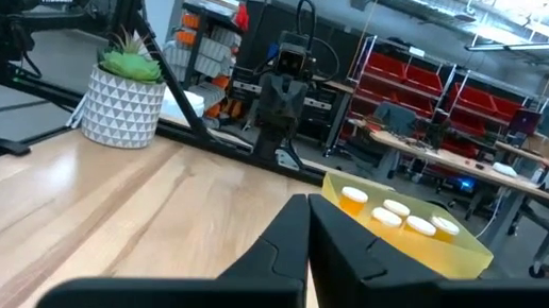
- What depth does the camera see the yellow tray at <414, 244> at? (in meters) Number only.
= 0.51
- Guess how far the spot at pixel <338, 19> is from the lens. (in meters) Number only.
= 4.87
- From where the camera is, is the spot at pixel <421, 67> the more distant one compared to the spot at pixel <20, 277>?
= Yes
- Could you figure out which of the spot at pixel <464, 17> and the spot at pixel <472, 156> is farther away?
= spot at pixel <464, 17>
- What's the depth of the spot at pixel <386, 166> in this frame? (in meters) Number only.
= 3.03
